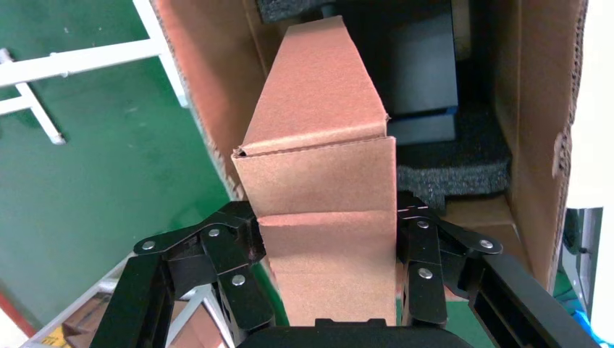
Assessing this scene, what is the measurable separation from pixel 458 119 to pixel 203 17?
37.8 cm

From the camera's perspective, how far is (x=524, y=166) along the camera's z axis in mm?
334

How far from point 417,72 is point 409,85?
19mm

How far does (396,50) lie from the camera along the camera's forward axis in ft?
1.428

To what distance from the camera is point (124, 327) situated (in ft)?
0.256

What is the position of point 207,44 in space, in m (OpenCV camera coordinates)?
(-0.099, -0.132, 0.311)

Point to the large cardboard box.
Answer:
(539,109)

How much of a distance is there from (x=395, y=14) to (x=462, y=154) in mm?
205

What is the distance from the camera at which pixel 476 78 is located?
0.507 metres

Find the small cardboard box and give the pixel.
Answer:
(318, 181)

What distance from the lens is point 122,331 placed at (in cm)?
7.7

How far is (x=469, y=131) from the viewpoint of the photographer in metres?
0.445

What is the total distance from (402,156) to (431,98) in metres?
0.094

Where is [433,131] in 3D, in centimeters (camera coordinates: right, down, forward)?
(17.9, -6.6, 44.9)

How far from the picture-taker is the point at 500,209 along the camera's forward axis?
42.3 centimetres

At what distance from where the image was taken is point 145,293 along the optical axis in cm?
8.9
